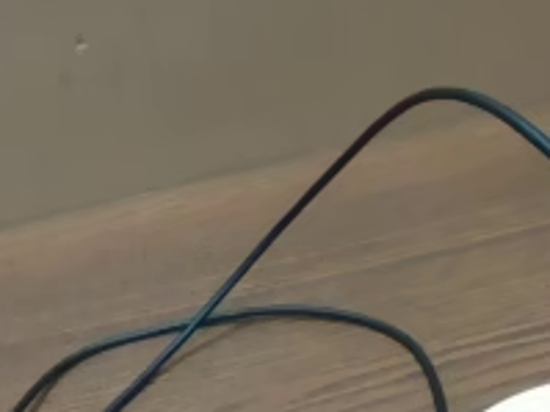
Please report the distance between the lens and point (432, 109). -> Roughly 659 mm
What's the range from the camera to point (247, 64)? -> Roughly 626 mm
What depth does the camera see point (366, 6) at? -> Roughly 630 mm
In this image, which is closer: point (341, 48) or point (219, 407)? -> Point (219, 407)
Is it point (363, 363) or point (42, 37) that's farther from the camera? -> Point (42, 37)
